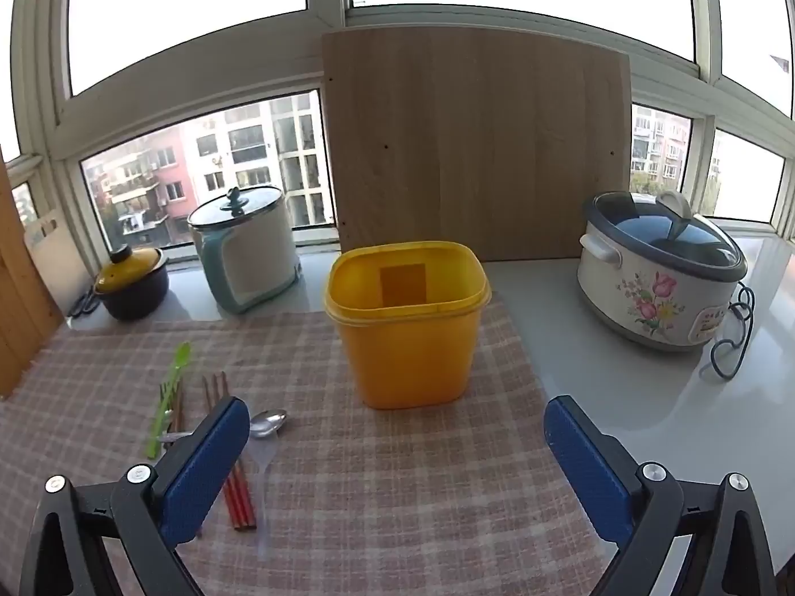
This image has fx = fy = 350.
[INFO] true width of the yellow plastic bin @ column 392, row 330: 12 cm
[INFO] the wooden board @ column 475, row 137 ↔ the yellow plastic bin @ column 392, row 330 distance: 38 cm
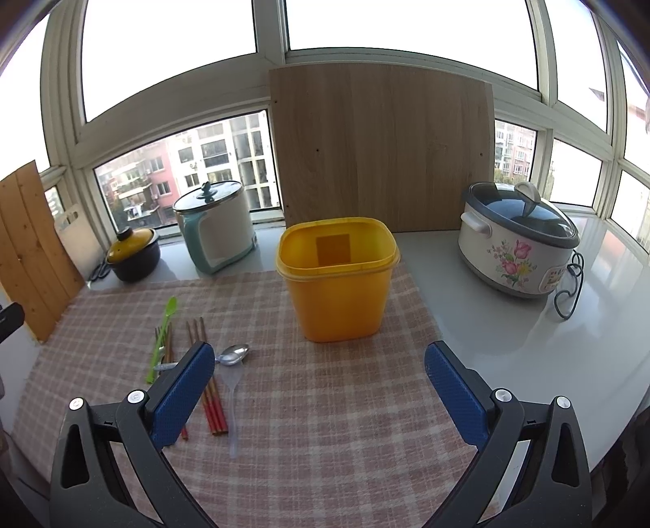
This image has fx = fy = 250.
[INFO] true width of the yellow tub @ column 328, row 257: 12 cm
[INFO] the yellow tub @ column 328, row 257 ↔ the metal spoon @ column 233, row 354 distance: 20 cm
